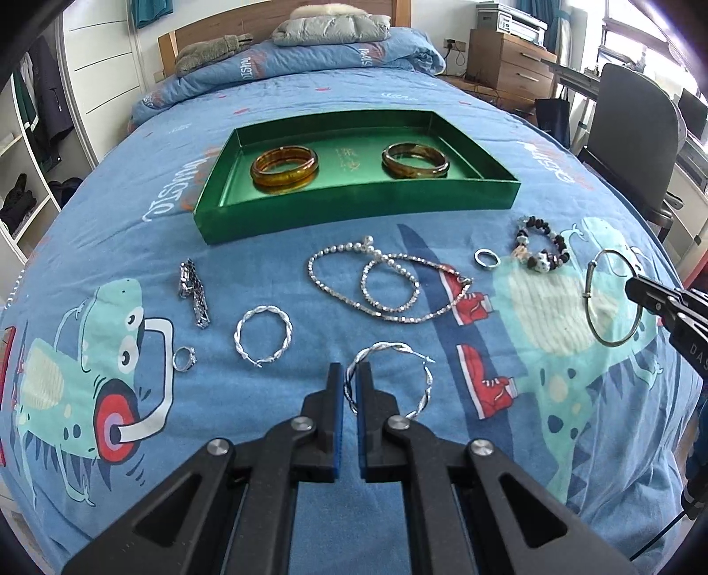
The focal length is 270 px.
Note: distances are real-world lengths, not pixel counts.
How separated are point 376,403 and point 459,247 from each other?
15.8 cm

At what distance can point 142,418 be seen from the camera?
0.137m

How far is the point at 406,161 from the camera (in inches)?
11.10

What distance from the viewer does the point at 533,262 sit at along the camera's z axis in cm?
19.2

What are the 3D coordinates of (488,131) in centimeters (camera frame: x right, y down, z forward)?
(25.5, -30.7, 38.5)

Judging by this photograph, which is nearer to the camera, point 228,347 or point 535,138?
point 228,347

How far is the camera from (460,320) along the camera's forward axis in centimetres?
17.0

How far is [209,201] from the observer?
21.7cm

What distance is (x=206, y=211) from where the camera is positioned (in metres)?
0.184

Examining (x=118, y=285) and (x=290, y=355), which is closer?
(x=290, y=355)

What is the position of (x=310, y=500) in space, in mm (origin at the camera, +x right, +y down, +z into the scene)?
(-21, 107, 113)

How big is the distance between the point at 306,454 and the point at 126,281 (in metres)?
0.255

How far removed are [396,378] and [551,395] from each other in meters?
0.110

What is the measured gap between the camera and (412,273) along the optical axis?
0.615 feet

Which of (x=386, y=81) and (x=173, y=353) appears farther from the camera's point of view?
(x=386, y=81)

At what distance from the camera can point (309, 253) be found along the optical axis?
20.2 centimetres

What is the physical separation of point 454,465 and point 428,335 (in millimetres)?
108

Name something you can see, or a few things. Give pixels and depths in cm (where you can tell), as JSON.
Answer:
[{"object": "small stone ring", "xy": [184, 358]}, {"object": "dark chair", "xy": [633, 133]}, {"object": "plain ring", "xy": [487, 259]}, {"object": "sparkly clip", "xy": [193, 292], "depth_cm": 19.1}, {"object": "twisted silver hoop earring", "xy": [386, 346]}, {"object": "silver necklace", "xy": [390, 317]}]
